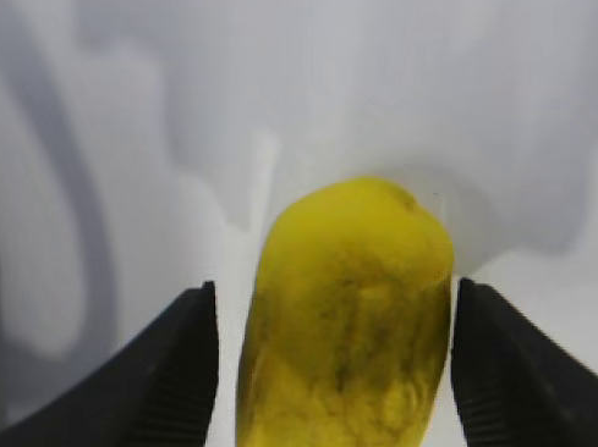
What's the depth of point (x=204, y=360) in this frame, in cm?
Looks like 11.2 centimeters.
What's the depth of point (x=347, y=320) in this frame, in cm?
Looks like 10.9 centimeters.
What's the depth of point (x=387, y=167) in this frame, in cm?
Looks like 14.9 centimeters.
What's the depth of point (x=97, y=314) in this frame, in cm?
Looks like 17.8 centimeters.
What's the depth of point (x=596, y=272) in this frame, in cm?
Looks like 13.8 centimeters.
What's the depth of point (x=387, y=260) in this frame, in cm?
Looks like 11.0 centimeters.
